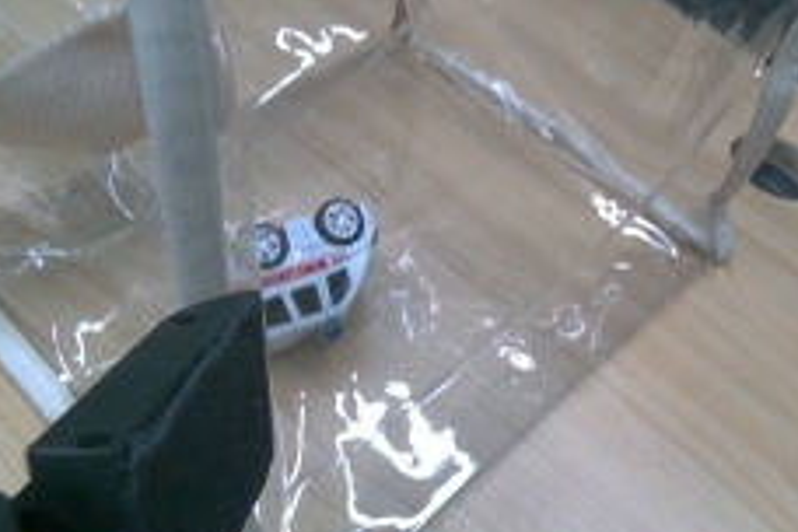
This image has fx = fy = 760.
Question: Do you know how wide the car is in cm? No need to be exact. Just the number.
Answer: 4

